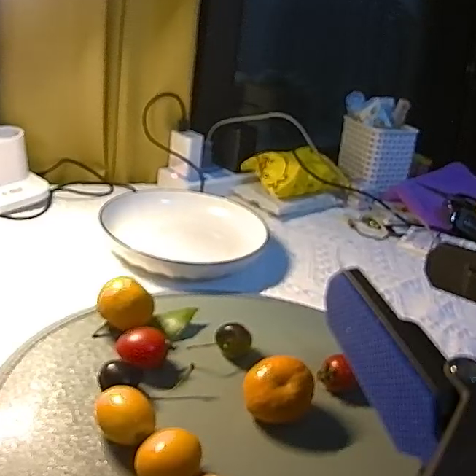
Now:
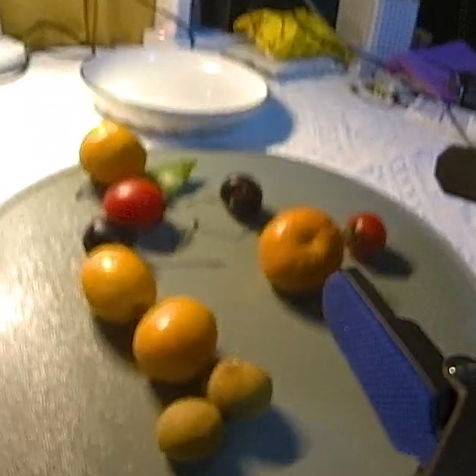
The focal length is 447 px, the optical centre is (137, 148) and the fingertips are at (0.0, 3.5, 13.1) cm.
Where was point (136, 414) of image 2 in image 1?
out of view
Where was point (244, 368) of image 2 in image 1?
out of view
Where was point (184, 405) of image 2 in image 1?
out of view
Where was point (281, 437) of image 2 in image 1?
out of view
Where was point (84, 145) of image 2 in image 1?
[102, 297]
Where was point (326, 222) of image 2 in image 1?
[300, 367]
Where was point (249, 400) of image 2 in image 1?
out of view
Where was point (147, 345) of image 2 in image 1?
[146, 462]
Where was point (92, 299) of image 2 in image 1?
[104, 426]
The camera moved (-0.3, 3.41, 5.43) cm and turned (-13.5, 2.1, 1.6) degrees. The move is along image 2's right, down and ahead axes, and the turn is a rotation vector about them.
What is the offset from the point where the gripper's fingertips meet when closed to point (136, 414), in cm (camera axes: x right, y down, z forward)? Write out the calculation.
In image 1: out of view, so can't triangulate
Depth by eye ≈ 15.4 cm
Right of the camera ≈ 0.0 cm
Down from the camera ≈ 10.5 cm
Offset = (right, down, depth) - fingertips = (0.0, 10.5, 15.4) - (0.0, 3.5, 13.1) = (0.0, 7.0, 2.3) cm
Between the fingers? no
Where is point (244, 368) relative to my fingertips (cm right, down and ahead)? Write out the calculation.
In image 1: out of view, so can't triangulate
Depth by eye ≈ 15.0 cm
Right of the camera ≈ 4.0 cm
Down from the camera ≈ 8.3 cm
Offset = (right, down, depth) - fingertips = (4.0, 8.3, 15.0) - (0.0, 3.5, 13.1) = (4.0, 4.8, 1.9) cm
Between the fingers? no
